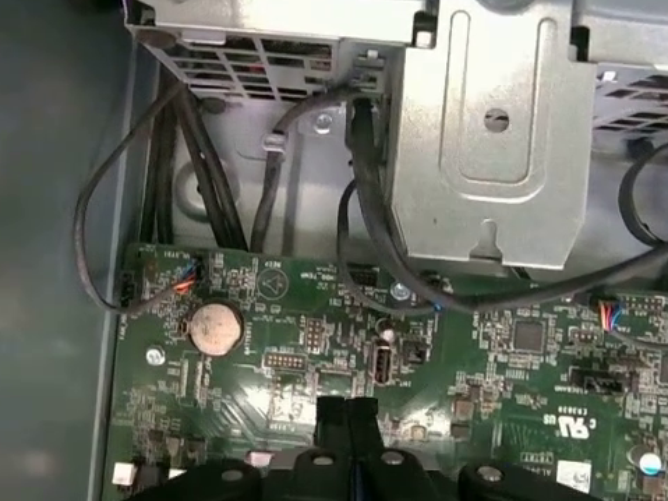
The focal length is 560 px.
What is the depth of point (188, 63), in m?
0.180
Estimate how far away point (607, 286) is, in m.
0.219
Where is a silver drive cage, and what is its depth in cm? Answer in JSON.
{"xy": [492, 70], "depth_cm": 13.8}
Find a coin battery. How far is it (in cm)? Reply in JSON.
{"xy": [216, 323], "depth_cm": 21.3}
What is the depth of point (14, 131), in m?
0.140
